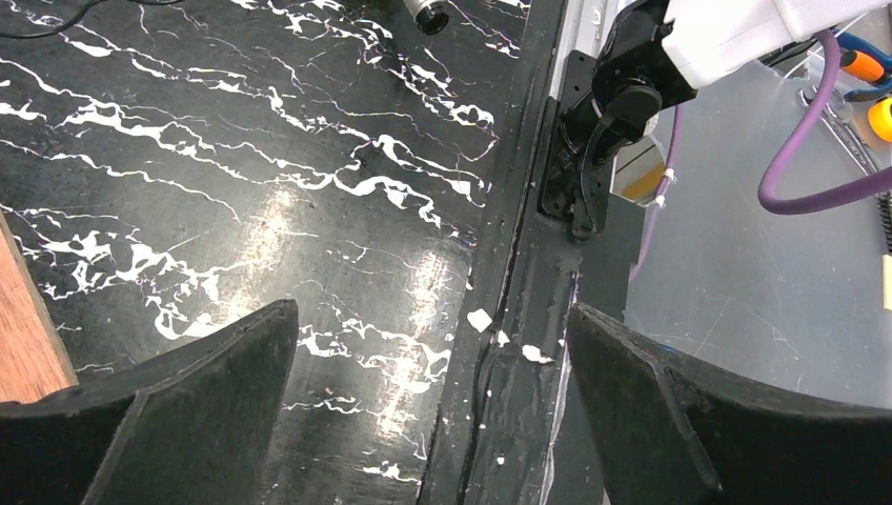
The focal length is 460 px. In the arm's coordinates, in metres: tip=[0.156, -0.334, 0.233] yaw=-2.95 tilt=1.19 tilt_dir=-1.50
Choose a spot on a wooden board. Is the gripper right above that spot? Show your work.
Wooden board: at (35, 363)
Going straight down, the gripper lands at: (351, 359)
Offset right in the picture ≈ -0.197 m
Offset up in the picture ≈ -0.009 m
Picture right, in the arm's axes = (cos(yaw), sin(yaw)) = (cos(-2.95), sin(-2.95)) = (-0.982, -0.190)
Picture up, in the arm's axes = (-sin(yaw), cos(yaw)) = (0.190, -0.982)
Move = offset right · picture right + offset up · picture up = -0.197 · (-0.982, -0.190) + (-0.009) · (0.190, -0.982) = (0.192, 0.046) m
New position = tip + move = (0.156, -0.334) + (0.192, 0.046) = (0.348, -0.288) m
Length of the move = √(0.192² + 0.046²) = 0.197 m
Lined up (within 0.02 m)? 0.197 ≥ 0.02, so no
